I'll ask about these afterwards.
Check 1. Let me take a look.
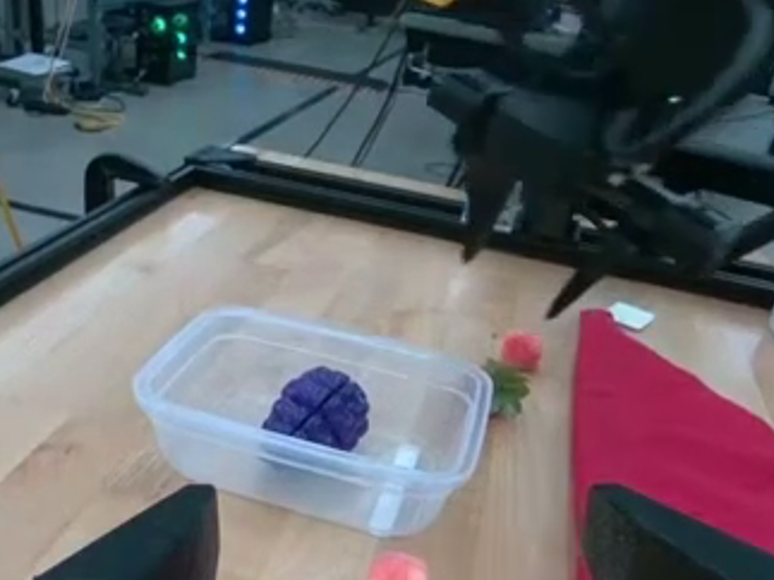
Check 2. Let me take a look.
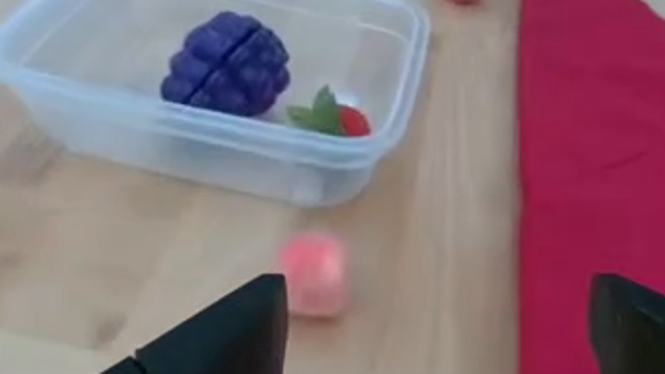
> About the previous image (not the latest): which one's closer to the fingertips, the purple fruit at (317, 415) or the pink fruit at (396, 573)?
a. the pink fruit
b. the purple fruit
a
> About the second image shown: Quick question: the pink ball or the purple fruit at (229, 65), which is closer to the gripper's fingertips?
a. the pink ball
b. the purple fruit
a
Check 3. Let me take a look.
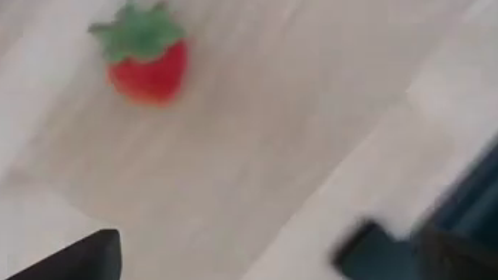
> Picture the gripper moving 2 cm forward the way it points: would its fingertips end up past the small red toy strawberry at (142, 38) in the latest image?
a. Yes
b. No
b
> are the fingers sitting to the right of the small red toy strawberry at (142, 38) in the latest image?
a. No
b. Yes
b
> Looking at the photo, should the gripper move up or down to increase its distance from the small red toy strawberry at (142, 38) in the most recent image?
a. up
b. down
b
